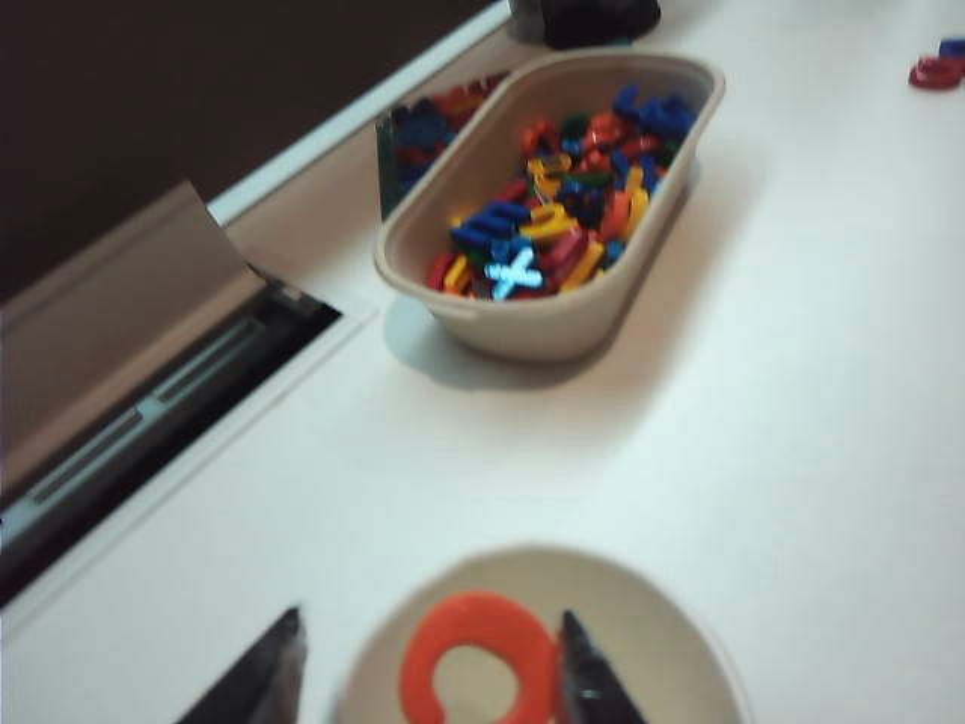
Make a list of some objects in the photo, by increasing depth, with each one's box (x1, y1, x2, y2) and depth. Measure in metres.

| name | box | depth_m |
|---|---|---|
| beige bowl | [336, 548, 752, 724] | 0.125 |
| beige plastic bin | [375, 48, 724, 360] | 0.339 |

